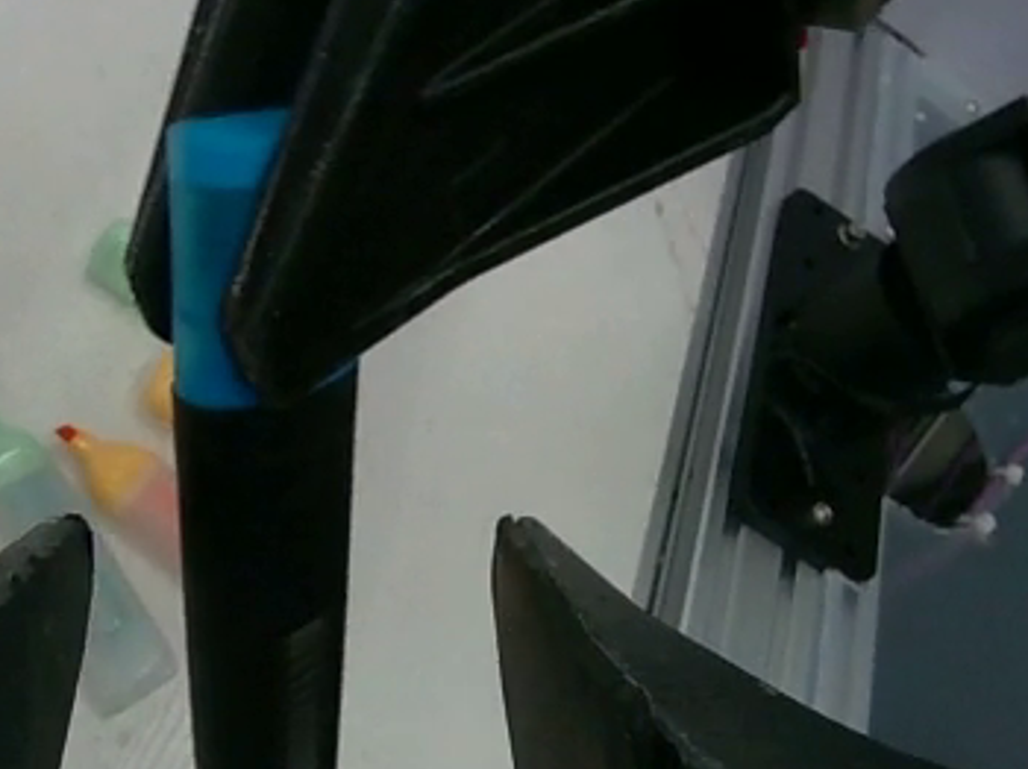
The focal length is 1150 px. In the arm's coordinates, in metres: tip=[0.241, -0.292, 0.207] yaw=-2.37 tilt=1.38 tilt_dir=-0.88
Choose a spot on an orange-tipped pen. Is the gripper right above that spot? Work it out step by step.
Orange-tipped pen: pixel (116, 482)
Where the gripper would land: (304, 532)
Error right in the picture ~ 0.011 m (measured in the arm's xy plane; from this camera angle, the point appears left of the landing spot)
Error up in the picture ~ 0.083 m
Picture right, in the arm's axes = (cos(yaw), sin(yaw)) = (cos(-2.37), sin(-2.37)) = (-0.717, -0.697)
Picture up, in the arm's axes = (-sin(yaw), cos(yaw)) = (0.697, -0.717)
Move = error right * picture right + error up * picture up = 0.011 * (-0.717, -0.697) + 0.083 * (0.697, -0.717) = (0.050, -0.067) m
Target = tip + move = (0.241, -0.292) + (0.050, -0.067) = (0.291, -0.359) m
Length of the move = sqrt(0.050**2 + (-0.067)**2) = 0.084 m
Lined up (within 0.02 m)? 0.084 >= 0.02, so no
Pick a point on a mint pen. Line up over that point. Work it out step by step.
Mint pen: pixel (24, 476)
Where the gripper would land: (304, 532)
Error right in the picture ~ -0.016 m
Error up in the picture ~ 0.080 m
Picture right, in the arm's axes = (cos(yaw), sin(yaw)) = (cos(-2.37), sin(-2.37)) = (-0.717, -0.697)
Picture up, in the arm's axes = (-sin(yaw), cos(yaw)) = (0.697, -0.717)
Move = error right * picture right + error up * picture up = -0.016 * (-0.717, -0.697) + 0.080 * (0.697, -0.717) = (0.067, -0.046) m
Target = tip + move = (0.241, -0.292) + (0.067, -0.046) = (0.308, -0.338) m
Length of the move = sqrt(0.067**2 + (-0.046)**2) = 0.081 m
Lined up to begin with (within 0.02 m)? 0.081 >= 0.02, so no
